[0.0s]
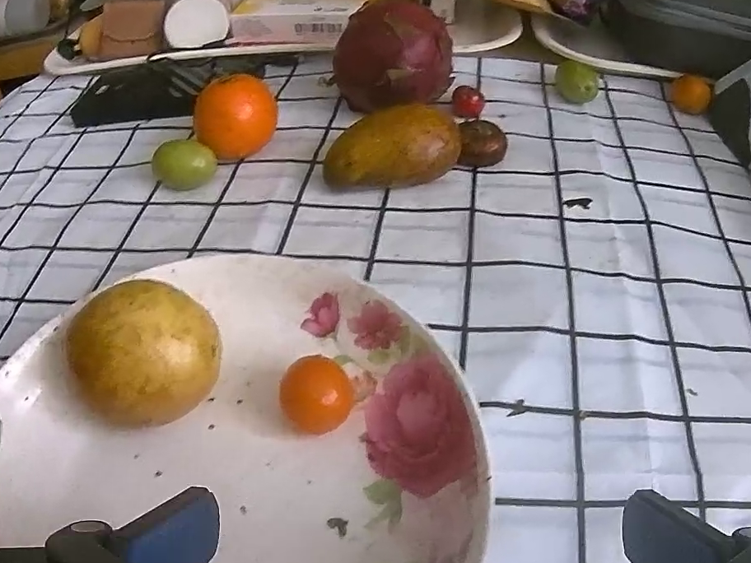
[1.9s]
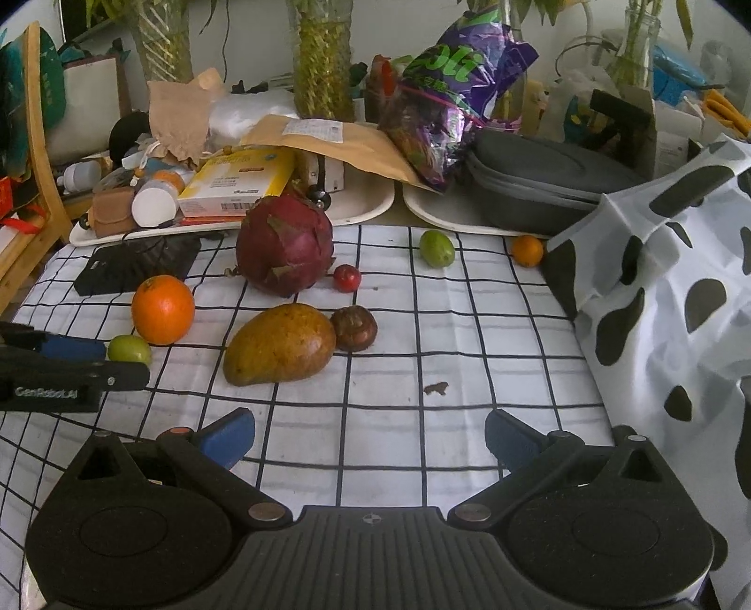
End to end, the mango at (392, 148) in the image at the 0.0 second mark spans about seven centimetres.
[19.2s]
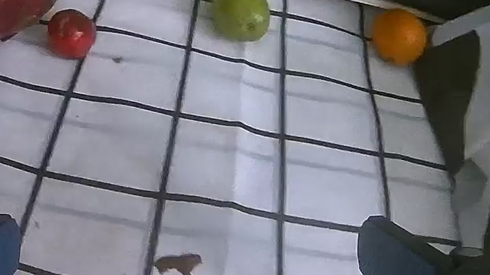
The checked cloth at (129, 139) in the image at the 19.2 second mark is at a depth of twenty centimetres.
